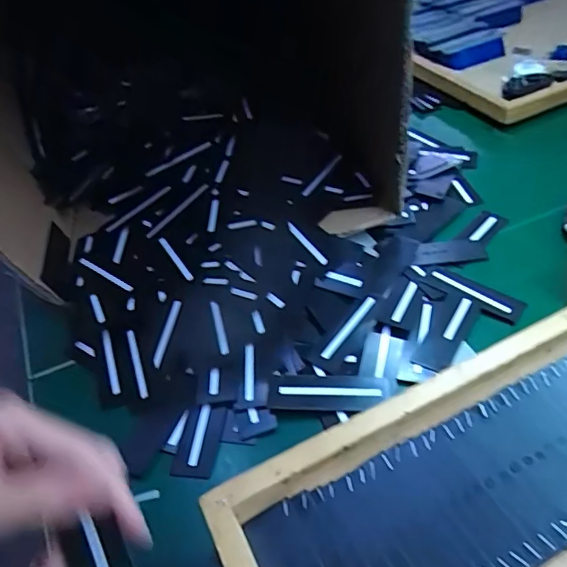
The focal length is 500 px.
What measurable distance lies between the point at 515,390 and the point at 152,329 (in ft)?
0.980

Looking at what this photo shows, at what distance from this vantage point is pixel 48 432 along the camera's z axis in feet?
0.718

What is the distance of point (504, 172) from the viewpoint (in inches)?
24.05

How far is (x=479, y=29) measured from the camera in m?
0.848

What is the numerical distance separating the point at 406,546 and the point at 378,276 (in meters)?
0.268

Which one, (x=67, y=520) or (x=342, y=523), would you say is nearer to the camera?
(x=67, y=520)

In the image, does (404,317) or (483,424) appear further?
(404,317)

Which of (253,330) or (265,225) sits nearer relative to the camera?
(253,330)

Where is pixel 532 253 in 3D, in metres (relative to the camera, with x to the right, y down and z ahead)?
(0.243, -0.027, 0.480)

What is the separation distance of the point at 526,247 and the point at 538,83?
0.330m

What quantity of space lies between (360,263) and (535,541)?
11.18 inches

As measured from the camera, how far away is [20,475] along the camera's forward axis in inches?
8.21

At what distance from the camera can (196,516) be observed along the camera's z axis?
12.79 inches

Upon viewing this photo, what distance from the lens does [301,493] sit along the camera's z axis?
0.267 meters

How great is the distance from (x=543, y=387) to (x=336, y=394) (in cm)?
14.6

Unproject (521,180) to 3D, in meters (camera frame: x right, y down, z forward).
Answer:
(0.280, -0.117, 0.595)

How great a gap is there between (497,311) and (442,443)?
187mm

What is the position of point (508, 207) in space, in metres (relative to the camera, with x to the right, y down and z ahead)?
(0.248, -0.080, 0.552)

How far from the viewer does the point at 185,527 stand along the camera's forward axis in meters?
0.319

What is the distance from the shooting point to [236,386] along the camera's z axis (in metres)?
0.385

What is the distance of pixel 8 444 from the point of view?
0.215 meters

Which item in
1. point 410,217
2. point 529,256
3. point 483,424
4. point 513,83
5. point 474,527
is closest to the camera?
point 474,527

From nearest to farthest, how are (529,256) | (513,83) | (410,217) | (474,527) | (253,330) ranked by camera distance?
(474,527), (253,330), (529,256), (410,217), (513,83)
